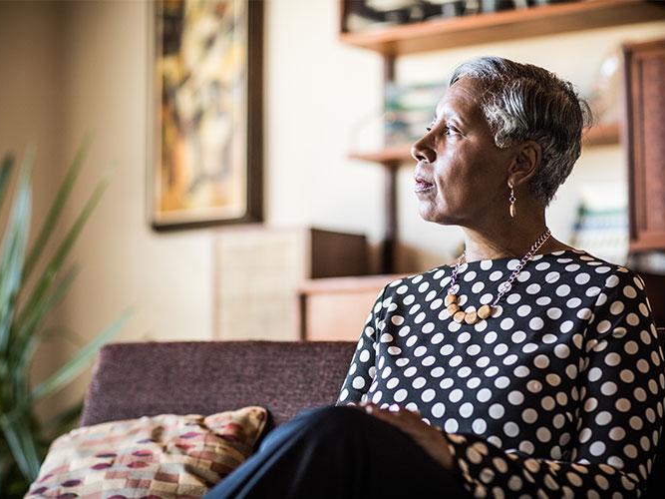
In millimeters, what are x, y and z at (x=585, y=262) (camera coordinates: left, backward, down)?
(-373, -1597, 20)

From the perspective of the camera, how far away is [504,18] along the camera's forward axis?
3511 mm

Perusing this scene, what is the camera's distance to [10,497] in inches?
139

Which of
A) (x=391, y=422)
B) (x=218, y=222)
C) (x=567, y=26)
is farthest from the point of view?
(x=218, y=222)

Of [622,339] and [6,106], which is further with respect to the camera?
[6,106]

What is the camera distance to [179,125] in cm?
444

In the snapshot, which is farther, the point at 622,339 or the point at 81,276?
the point at 81,276

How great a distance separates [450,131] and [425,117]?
1.98 metres

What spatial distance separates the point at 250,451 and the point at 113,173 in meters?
2.96

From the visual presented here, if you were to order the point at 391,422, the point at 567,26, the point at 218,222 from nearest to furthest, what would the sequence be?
the point at 391,422, the point at 567,26, the point at 218,222

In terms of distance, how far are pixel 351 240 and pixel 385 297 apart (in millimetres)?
2079

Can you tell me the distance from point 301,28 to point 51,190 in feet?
4.50

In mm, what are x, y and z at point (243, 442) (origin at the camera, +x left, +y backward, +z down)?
(153, -1865, 332)

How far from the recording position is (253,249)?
147 inches

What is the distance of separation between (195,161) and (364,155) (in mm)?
894

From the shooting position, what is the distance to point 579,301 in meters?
1.53

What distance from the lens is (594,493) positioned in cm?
131

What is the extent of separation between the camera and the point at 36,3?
15.5ft

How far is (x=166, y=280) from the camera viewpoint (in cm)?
447

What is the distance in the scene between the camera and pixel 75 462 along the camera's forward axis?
1.89 metres

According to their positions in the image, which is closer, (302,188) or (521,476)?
(521,476)

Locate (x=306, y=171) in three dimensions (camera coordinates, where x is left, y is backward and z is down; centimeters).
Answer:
(10, -417, -30)

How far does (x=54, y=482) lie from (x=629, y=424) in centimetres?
101
